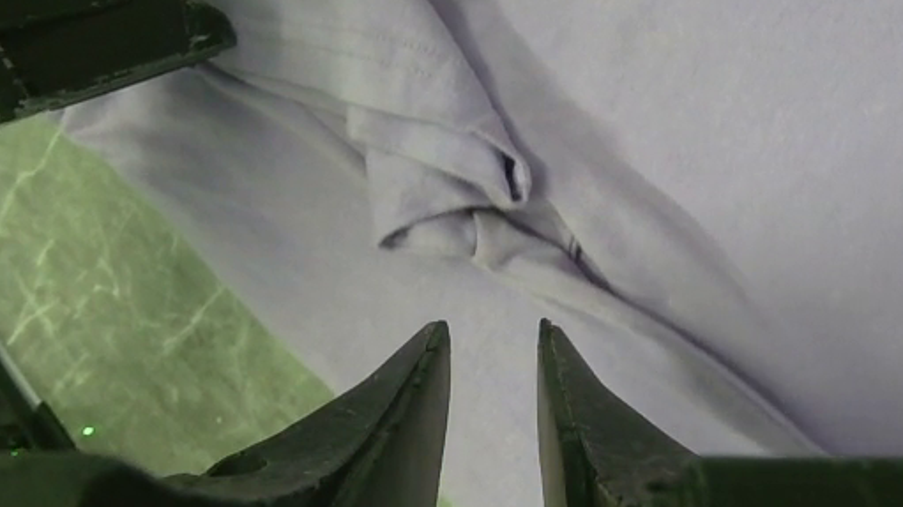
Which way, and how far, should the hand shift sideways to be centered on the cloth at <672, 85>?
right 46 millimetres
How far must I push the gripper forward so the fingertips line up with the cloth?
70 millimetres
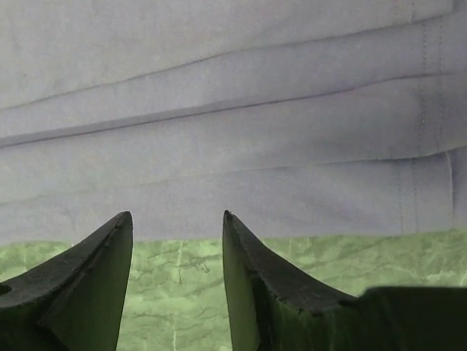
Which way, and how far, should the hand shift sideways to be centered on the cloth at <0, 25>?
left 104 millimetres
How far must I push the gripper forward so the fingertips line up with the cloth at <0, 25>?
122 millimetres
